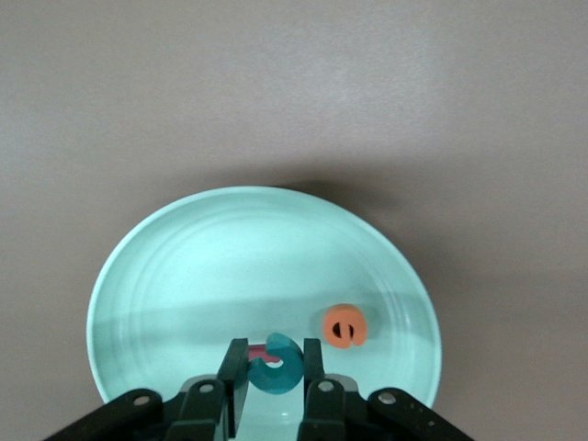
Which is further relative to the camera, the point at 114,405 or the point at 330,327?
the point at 330,327

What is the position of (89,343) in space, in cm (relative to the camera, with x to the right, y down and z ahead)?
(-11.7, 6.7, 20.0)

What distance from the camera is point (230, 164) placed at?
0.20 metres

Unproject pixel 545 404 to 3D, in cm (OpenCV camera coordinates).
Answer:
(15.4, 11.2, 22.0)

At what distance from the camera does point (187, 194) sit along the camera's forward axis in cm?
20.6

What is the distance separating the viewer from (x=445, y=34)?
0.18 metres

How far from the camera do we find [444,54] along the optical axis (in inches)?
7.03

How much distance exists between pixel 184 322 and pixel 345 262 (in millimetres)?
107

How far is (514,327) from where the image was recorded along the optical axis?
210mm

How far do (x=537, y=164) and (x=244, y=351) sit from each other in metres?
0.18

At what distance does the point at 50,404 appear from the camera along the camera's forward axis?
0.25 meters

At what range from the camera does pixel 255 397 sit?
22.8 centimetres

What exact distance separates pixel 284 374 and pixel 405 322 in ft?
0.28

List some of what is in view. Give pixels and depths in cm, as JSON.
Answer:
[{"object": "red letter", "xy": [260, 353], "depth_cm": 15.3}]

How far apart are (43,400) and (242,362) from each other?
198 mm

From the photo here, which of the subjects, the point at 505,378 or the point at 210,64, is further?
the point at 505,378

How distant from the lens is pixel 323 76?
0.18 metres
